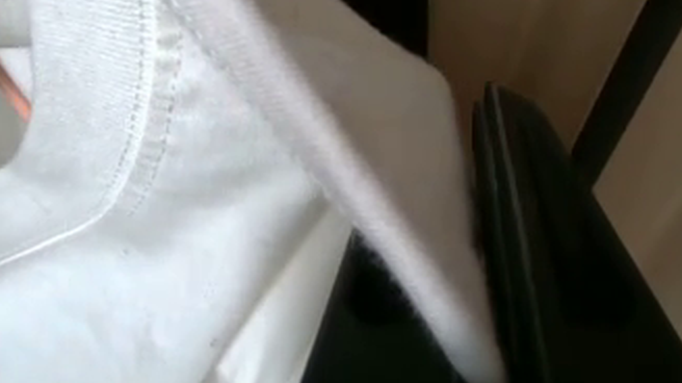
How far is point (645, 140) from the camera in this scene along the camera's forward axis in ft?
1.93

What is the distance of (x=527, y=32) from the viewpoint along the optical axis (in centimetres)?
60.9

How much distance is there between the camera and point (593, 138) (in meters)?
0.32

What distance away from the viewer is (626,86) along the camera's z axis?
292 mm
